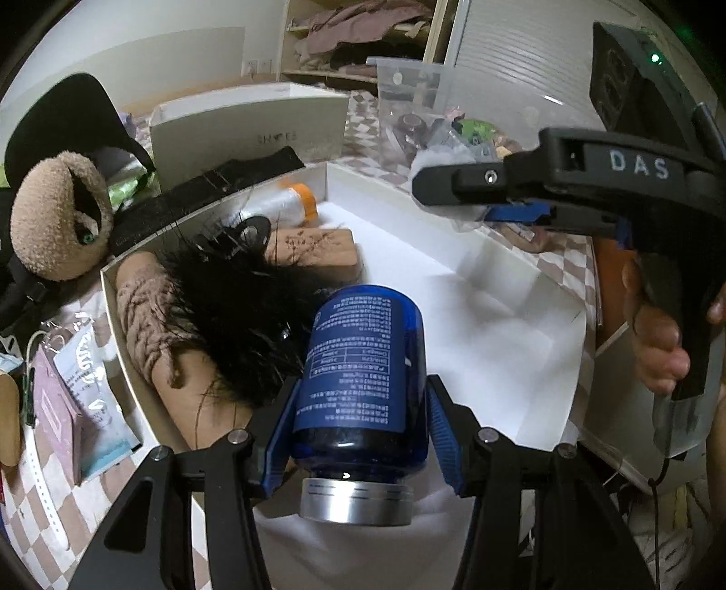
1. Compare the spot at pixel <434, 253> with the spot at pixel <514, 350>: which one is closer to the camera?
The spot at pixel <514, 350>
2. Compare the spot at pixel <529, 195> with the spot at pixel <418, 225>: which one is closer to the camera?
The spot at pixel <529, 195>
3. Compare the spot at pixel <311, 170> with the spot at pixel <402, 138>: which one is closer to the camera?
The spot at pixel <311, 170>
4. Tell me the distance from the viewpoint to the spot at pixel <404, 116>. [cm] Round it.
35 centimetres
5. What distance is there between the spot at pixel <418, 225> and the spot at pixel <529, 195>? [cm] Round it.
19 centimetres
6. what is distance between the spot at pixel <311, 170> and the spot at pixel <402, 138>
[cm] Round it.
19 centimetres
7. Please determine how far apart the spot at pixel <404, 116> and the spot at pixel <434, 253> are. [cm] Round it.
26 centimetres
